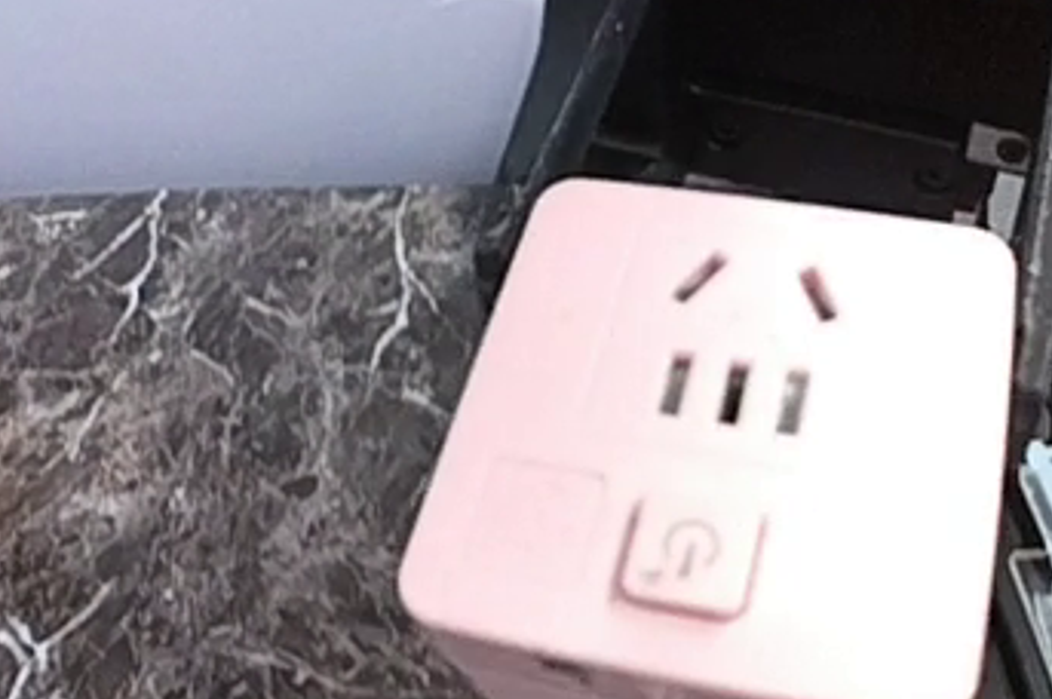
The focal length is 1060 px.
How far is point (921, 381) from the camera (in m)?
0.106
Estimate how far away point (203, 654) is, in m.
0.370
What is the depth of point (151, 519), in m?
0.427
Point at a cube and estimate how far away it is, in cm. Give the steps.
Location: (713, 482)
Opposite edges: (448, 431), (997, 536)
Apparent size = √((997 - 448)² + (536 - 431)²) = 559 px
Physical size ≈ 5.8 cm
Depth = focal length · physical size / apparent size = 1060 · 5.8 / 559 = 11.0 cm
